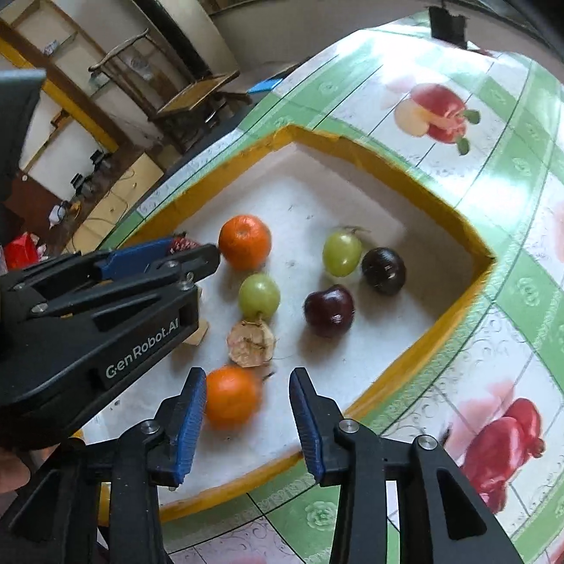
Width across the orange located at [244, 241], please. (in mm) 34 mm
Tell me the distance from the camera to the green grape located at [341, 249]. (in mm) 144 mm
